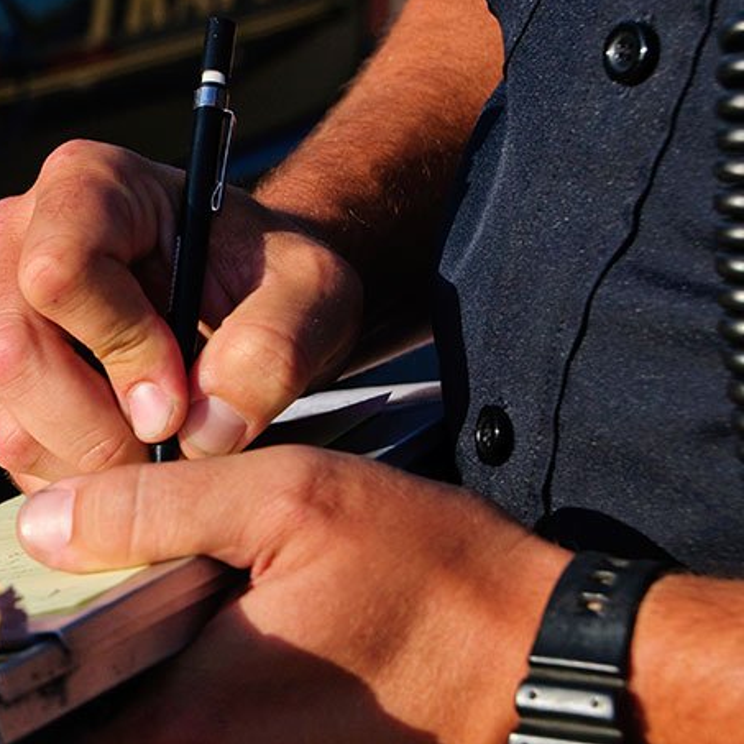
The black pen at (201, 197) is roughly 1.1 cm across.
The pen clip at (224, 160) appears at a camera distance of 72.9 cm.
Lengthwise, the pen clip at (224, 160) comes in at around 3.2 cm.
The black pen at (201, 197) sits 72.4 cm from the camera.
